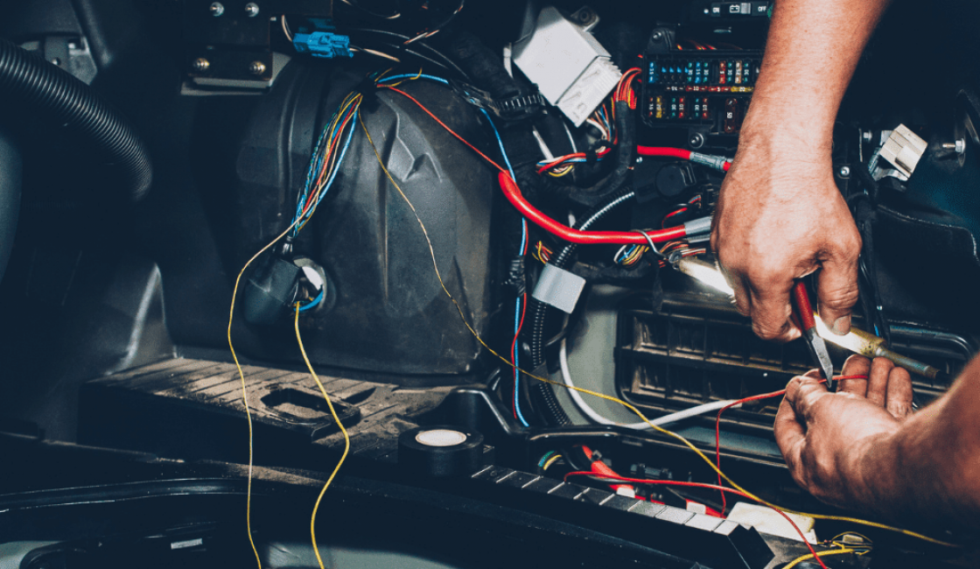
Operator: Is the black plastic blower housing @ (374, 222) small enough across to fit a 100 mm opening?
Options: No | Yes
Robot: No
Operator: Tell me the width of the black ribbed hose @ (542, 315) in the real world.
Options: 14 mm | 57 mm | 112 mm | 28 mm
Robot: 14 mm
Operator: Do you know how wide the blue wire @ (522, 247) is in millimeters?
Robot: 3 mm
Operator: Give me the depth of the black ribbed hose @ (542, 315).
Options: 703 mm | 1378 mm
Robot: 703 mm
